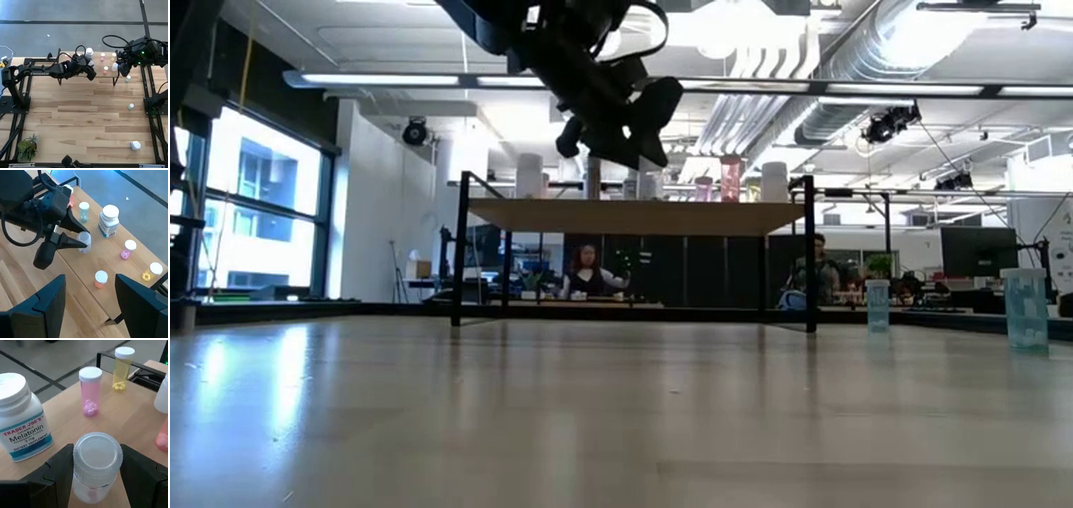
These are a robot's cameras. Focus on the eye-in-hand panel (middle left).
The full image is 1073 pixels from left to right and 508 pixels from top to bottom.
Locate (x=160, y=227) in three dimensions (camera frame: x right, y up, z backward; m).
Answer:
(0.833, 0.291, -1.668)

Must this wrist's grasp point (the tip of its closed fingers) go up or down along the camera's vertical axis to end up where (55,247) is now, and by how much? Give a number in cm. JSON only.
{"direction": "up", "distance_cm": 3.3}

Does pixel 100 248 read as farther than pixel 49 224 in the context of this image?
Yes

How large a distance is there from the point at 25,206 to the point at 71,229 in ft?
0.39

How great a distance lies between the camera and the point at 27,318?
0.04 meters

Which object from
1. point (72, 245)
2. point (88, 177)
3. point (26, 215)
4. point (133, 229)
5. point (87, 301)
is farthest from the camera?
point (88, 177)

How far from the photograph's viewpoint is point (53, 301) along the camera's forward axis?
69mm

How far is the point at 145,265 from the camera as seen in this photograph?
394mm

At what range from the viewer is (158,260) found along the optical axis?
40.2 cm

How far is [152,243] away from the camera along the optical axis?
1576 millimetres

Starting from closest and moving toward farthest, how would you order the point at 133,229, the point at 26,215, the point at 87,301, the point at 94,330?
the point at 26,215
the point at 94,330
the point at 87,301
the point at 133,229

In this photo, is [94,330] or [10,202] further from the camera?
[94,330]

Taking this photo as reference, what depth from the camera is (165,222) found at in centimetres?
169.8

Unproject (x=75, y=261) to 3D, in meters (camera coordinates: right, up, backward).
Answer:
(-0.022, -0.019, -0.398)

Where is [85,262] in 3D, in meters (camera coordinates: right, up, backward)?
(0.004, -0.023, -0.397)

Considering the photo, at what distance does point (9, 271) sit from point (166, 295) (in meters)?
0.55

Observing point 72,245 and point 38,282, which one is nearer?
point 72,245

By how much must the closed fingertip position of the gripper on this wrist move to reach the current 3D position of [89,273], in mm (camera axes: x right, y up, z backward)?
(8, -30, -274)

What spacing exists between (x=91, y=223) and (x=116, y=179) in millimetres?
1869

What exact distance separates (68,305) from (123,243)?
10.28 inches

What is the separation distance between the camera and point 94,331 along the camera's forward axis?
45.8 cm

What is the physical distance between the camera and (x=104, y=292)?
363mm

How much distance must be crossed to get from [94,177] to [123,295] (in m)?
2.24

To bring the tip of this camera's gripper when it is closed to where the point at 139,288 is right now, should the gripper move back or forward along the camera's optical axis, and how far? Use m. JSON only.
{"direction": "back", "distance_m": 0.029}

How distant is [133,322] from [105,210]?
324mm

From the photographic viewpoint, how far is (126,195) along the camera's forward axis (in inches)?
74.39

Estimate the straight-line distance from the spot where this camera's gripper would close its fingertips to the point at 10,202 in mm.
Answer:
201
